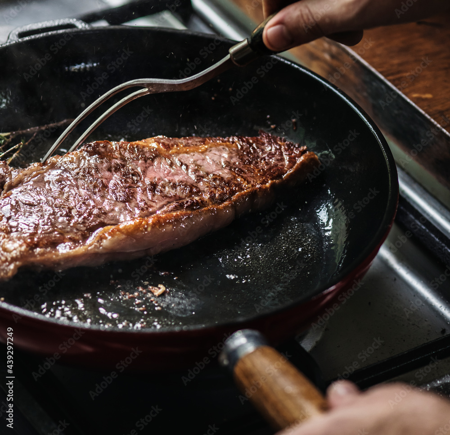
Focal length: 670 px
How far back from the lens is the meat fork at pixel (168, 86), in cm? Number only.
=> 42.6
